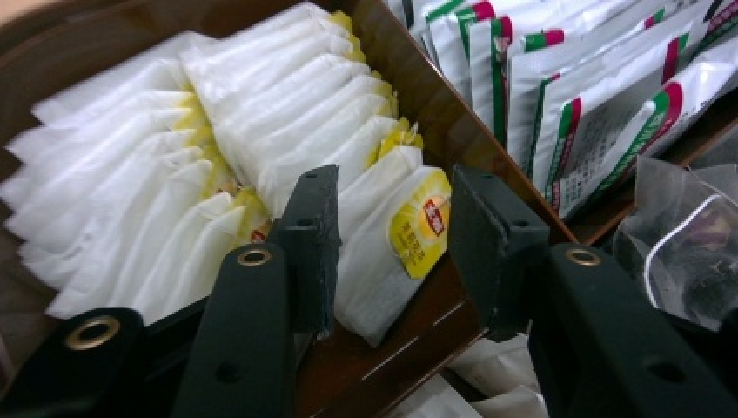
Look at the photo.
### Say how far the brown divider wall seen at (453, 114) is from point (390, 157). Tell me briefly.
roughly 2.4 centimetres

### Could you figure out which of the brown divider wall seen at (453, 114) and point (707, 270) is farther away? Answer in a sentence.
I think the brown divider wall seen at (453, 114).

### The end tea bag seen at (395, 249) is how far from the camera? Tell me briefly.
Estimated at 12.3 centimetres.

### What is the distance between the sachets seen at (594, 96) and the end tea bag seen at (395, 249), measured point to point? Tell me briefly.
7.8 centimetres

### Depth estimate for the sachets seen at (594, 96), please. Answer in a sentence.
I'd estimate 11.7 centimetres.

### What depth would a depth sensor at the camera report for point (606, 107)? Answer in a sentence.
Its depth is about 12.3 centimetres.

### Could you estimate how far point (650, 128) is from the camera? Tell me briefly.
Estimated at 10.5 centimetres.

